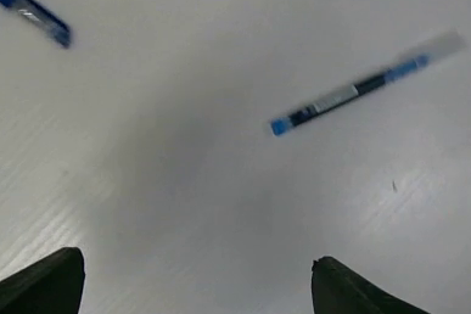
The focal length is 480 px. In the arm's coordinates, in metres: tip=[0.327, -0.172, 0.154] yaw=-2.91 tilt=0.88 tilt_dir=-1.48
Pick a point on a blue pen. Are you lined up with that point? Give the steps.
Blue pen: at (446, 44)
Going straight down, the gripper lands at: (166, 233)
Offset right in the picture ≈ 0.182 m
Offset up in the picture ≈ 0.124 m
Picture right, in the arm's axes = (cos(yaw), sin(yaw)) = (cos(-2.91), sin(-2.91)) = (-0.973, -0.230)
Picture up, in the arm's axes = (-sin(yaw), cos(yaw)) = (0.230, -0.973)
Move = offset right · picture right + offset up · picture up = 0.182 · (-0.973, -0.230) + 0.124 · (0.230, -0.973) = (-0.149, -0.163) m
Goal = tip + move = (0.327, -0.172) + (-0.149, -0.163) = (0.178, -0.335) m
Distance to move = √((-0.149)² + (-0.163)²) = 0.221 m
Lined up (within 0.02 m)? 0.221 ≥ 0.02, so no
